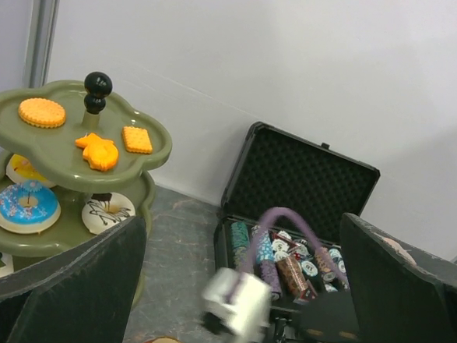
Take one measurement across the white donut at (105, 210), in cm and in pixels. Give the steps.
Actual size ≈ 6.3 cm
Edge pixels: (83, 221), (127, 198)
Size in pixels = sqrt((127 - 83)^2 + (221 - 198)^2) = 50 px
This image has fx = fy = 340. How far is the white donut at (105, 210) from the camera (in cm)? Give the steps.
Depth = focal length * actual size / size in pixels = 340 * 6.3 / 50 = 42.8 cm
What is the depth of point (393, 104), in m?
0.736
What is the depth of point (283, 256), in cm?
69.1
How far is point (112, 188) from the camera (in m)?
0.358
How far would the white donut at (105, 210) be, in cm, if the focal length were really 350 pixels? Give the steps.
Depth = focal length * actual size / size in pixels = 350 * 6.3 / 50 = 44.1 cm
